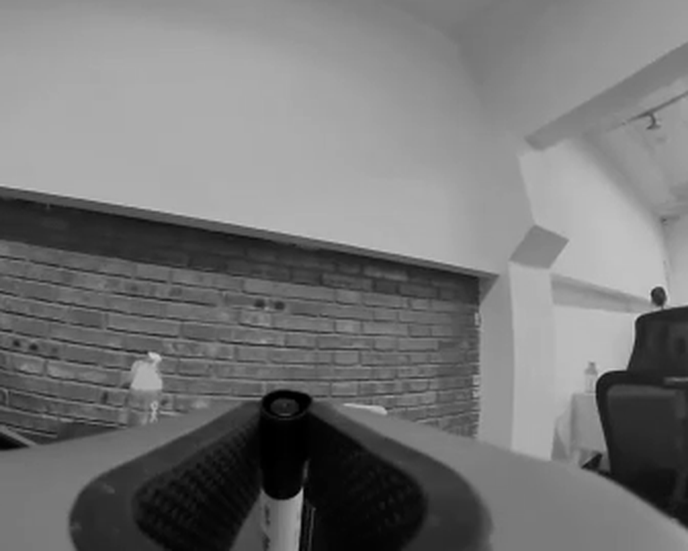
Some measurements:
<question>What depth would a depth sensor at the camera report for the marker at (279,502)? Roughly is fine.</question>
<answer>0.1 metres.</answer>
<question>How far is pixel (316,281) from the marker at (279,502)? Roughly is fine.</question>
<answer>1.1 metres.</answer>
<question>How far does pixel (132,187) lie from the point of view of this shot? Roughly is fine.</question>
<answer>0.8 metres.</answer>
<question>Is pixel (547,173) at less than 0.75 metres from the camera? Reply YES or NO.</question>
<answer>NO.</answer>
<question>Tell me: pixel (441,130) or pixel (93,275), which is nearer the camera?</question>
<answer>Pixel (93,275).</answer>
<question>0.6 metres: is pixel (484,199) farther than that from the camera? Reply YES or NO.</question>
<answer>YES.</answer>
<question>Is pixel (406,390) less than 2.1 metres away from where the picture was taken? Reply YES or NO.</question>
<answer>YES.</answer>
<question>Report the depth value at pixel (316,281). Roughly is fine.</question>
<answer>1.2 metres.</answer>
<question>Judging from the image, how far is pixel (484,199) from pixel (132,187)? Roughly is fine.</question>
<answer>1.6 metres.</answer>
